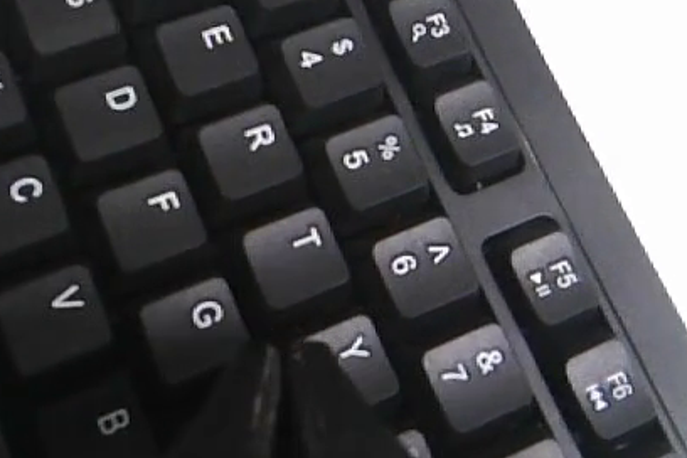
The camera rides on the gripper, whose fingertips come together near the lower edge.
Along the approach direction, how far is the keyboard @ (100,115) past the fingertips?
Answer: Approximately 28 mm
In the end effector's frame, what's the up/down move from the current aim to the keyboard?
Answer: Up: 43 mm
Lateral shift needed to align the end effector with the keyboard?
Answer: Left: 28 mm
